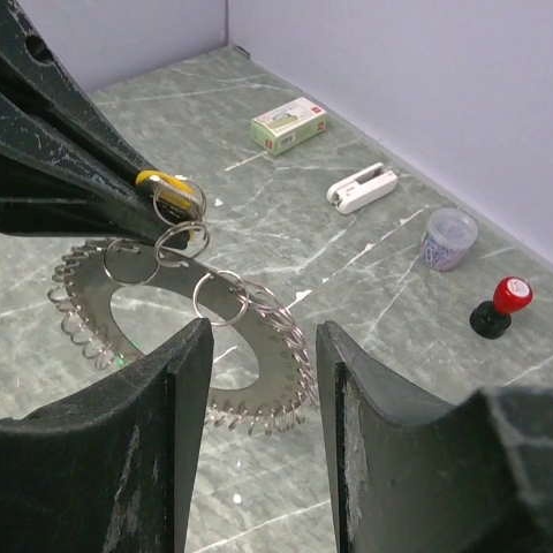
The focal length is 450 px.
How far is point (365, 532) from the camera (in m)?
0.074
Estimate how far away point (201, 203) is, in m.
0.167
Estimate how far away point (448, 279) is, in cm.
56.6
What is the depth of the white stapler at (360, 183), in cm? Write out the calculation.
Real size ≈ 4.5 cm
Opposite edges: (355, 173), (369, 202)
Apparent size = √((369 - 355)² + (202 - 173)²) = 32 px
Depth = focal length · real size / apparent size = 450 · 4.5 / 32 = 63.3 cm
